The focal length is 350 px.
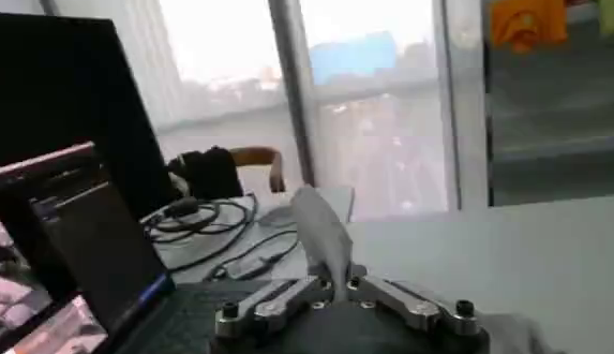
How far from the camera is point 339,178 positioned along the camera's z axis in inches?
71.79

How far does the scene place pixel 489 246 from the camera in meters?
0.48

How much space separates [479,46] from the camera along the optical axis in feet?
2.96

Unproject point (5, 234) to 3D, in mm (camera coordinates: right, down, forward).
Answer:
(-300, 57, 353)

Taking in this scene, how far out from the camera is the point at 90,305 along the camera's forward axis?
39.3 cm

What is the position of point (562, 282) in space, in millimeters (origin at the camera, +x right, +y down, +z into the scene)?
(285, 118, 387)

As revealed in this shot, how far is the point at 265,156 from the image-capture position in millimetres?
1688

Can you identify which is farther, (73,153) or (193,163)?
(193,163)

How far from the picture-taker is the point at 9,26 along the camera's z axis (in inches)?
18.06

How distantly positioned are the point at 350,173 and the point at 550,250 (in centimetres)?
136.5

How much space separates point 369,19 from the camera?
1554mm

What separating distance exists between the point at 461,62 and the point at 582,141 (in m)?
0.43

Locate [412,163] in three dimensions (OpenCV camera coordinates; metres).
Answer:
(0.510, -0.064, 1.706)

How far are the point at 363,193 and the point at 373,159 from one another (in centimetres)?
19.0

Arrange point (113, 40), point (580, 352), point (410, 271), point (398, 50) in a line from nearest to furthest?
point (580, 352) → point (410, 271) → point (113, 40) → point (398, 50)

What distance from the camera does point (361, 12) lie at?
1.55m

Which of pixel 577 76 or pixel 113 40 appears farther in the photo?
pixel 577 76

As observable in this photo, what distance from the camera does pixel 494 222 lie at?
1.749ft

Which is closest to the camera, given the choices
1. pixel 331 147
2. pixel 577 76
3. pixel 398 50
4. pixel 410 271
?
pixel 410 271

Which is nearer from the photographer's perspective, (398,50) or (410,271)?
(410,271)

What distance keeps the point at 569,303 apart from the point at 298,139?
4.934ft

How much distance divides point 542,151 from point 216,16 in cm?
150.0

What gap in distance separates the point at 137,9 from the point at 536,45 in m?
1.76
